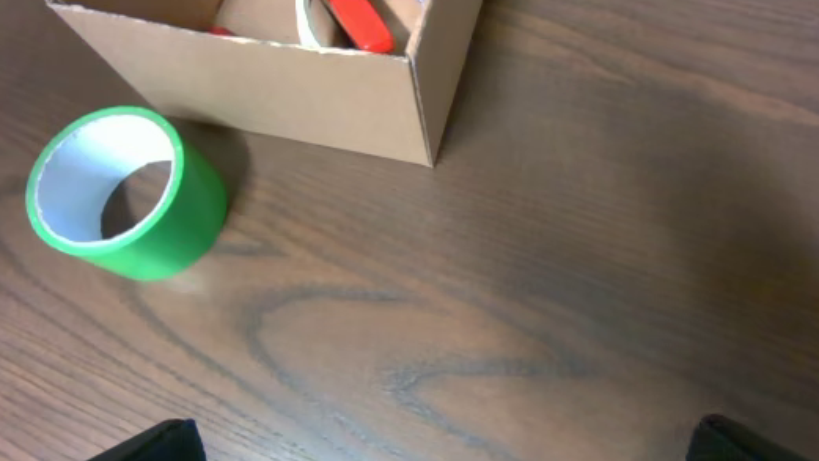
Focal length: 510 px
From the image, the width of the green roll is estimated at four inches.
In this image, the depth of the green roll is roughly twelve inches.
